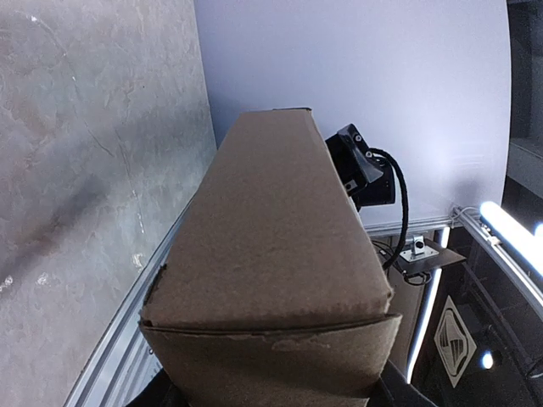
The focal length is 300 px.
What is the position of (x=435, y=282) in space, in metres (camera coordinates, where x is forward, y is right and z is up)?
(3.520, 2.187, -1.053)

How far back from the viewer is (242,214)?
0.276 ft

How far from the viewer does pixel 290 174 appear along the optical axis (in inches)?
4.13

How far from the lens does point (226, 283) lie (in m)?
0.060

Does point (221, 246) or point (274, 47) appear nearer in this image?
point (221, 246)

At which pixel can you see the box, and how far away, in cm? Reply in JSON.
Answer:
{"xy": [271, 254], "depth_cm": 6.7}

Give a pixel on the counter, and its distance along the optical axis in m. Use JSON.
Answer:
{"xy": [85, 170], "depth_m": 0.254}

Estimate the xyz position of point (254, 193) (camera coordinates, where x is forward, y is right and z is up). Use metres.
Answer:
(0.095, -0.006, 0.003)

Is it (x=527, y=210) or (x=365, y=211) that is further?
(x=527, y=210)

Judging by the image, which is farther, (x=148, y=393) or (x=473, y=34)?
(x=473, y=34)

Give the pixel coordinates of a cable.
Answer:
(404,197)

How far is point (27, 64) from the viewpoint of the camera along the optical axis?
16.7cm

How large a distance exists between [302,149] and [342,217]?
0.057 metres

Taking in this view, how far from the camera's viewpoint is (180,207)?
49.1 centimetres

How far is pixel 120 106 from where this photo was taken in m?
0.318

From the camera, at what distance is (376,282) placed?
57mm

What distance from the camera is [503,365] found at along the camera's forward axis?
7.457 ft

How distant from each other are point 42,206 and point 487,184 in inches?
43.27

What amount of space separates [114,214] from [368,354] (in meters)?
0.312

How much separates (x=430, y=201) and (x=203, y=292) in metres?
0.946
